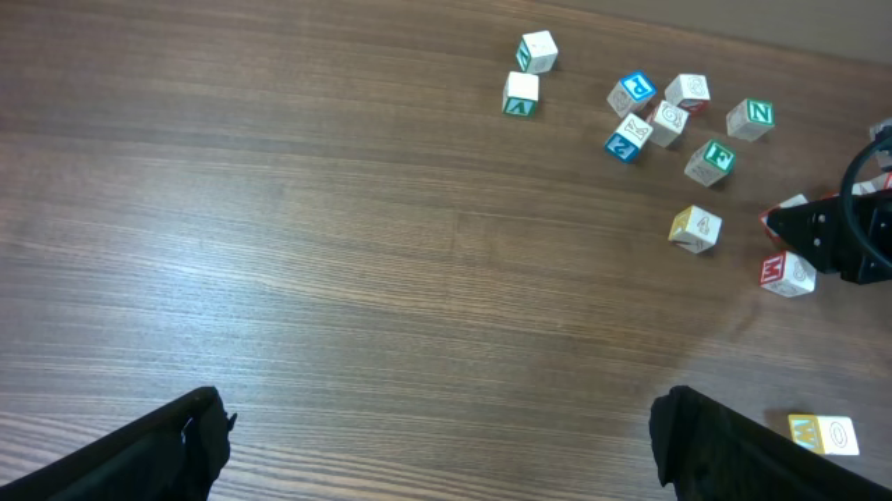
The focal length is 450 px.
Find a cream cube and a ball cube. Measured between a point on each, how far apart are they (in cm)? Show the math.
Cream cube: at (666, 118), depth ≈ 45.3 cm
Ball cube: at (623, 145), depth ≈ 45.0 cm
Offset in the image plane ≈ 5.3 cm
Depth offset = 45.3 - 45.0 = 0.3 cm
Distance = √(offset in the image plane² + depth offset²) = √(5.3² + 0.3²) = 5.3 cm
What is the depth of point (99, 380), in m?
0.35
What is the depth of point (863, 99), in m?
0.53
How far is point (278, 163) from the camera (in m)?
0.43
